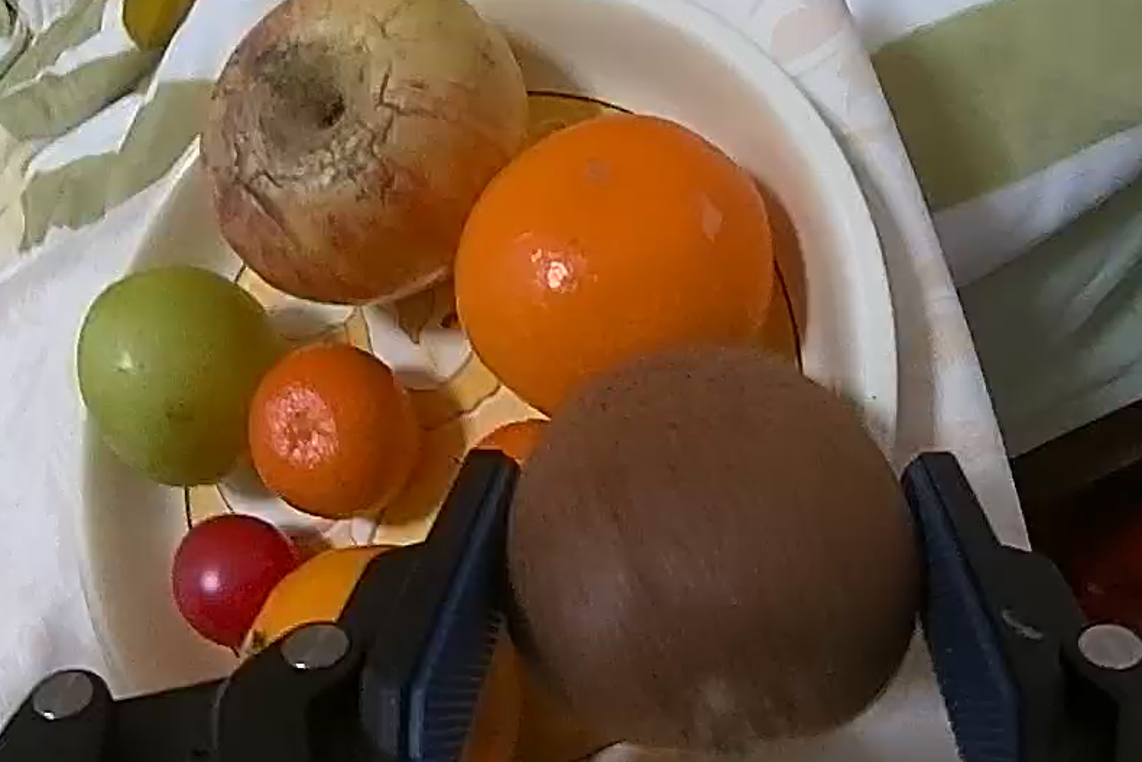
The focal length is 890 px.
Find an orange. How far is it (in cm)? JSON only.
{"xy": [617, 239], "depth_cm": 14.7}
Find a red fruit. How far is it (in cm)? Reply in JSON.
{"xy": [233, 560], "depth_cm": 16.2}
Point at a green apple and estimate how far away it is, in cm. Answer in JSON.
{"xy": [177, 350], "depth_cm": 16.3}
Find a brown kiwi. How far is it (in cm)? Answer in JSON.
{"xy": [714, 545], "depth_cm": 9.0}
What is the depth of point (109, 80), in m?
0.59
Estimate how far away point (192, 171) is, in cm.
20.9
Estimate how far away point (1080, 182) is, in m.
0.36
